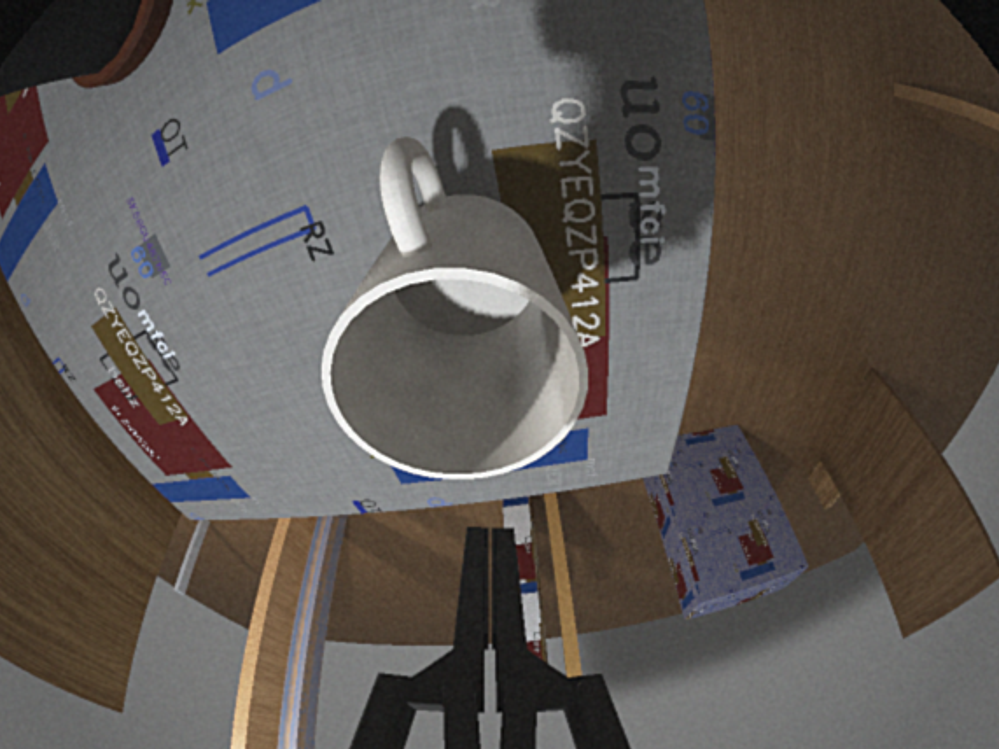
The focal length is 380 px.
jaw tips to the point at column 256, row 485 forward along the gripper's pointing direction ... 16 cm
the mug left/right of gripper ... Left
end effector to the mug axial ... 14 cm
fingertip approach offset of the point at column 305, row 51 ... 14 cm
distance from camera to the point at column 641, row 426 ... 30 cm
